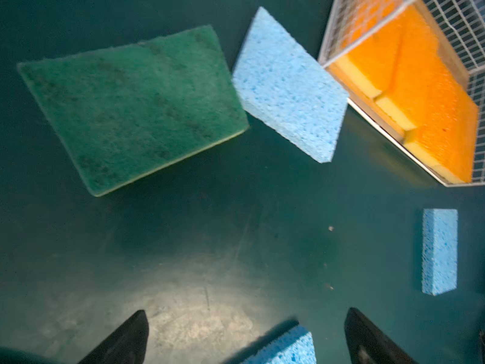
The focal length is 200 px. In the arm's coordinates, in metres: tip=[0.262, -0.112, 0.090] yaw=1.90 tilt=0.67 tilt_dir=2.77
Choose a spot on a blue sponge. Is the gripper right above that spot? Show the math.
Blue sponge: pixel (286, 347)
Spot straight below the gripper: (204, 263)
Error right in the image ≈ 0.069 m
Error up in the image ≈ -0.075 m
Image right, in the arm's axes = (cos(yaw), sin(yaw)) = (cos(1.90), sin(1.90)) = (-0.323, 0.946)
Image up, in the arm's axes = (-sin(yaw), cos(yaw)) = (-0.946, -0.323)
Move = error right * image right + error up * image up = 0.069 * (-0.323, 0.946) + (-0.075) * (-0.946, -0.323) = (0.049, 0.089) m
Goal = tip + move = (0.262, -0.112) + (0.049, 0.089) = (0.311, -0.023) m
Distance to move = sqrt(0.049^2 + 0.089^2) = 0.102 m
Lined up (within 0.02 m)? 0.102 >= 0.02, so no
